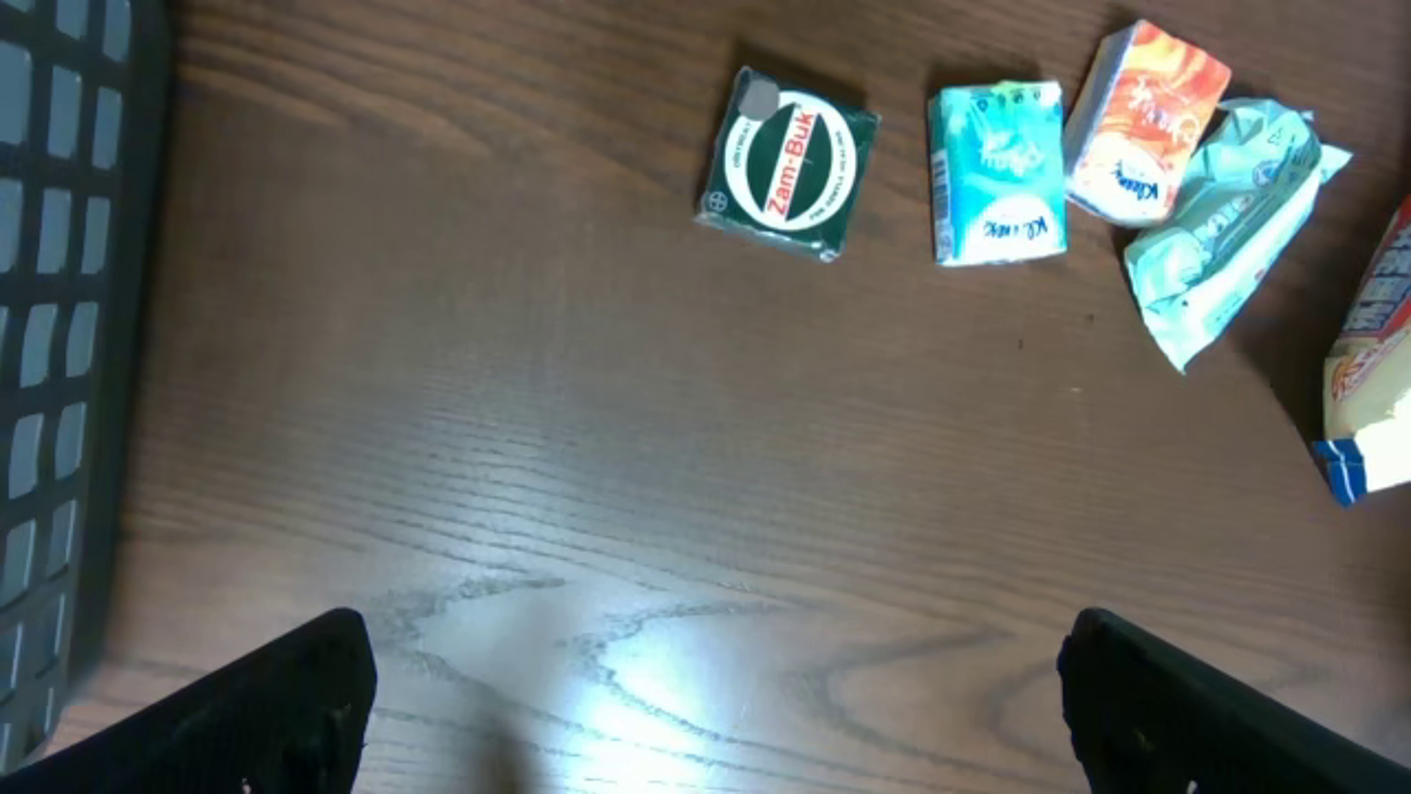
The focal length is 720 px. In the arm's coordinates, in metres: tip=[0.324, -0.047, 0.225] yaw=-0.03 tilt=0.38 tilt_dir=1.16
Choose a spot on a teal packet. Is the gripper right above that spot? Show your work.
Teal packet: pixel (997, 122)
Where the gripper would land: (632, 418)
Gap right in the picture ≈ 0.151 m
Gap up in the picture ≈ 0.130 m
Picture right, in the arm's axes = (cos(yaw), sin(yaw)) = (cos(-0.03), sin(-0.03)) = (1.000, -0.030)
Picture up, in the arm's axes = (-sin(yaw), cos(yaw)) = (0.030, 1.000)
Move = gap right × picture right + gap up × picture up = 0.151 × (1.000, -0.030) + 0.130 × (0.030, 1.000) = (0.155, 0.125) m
Goal = tip + move = (0.324, -0.047) + (0.155, 0.125) = (0.479, 0.078) m
Length of the move = √(0.155² + 0.125²) = 0.199 m
Lined up (within 0.02 m)? 0.199 ≥ 0.02, so no
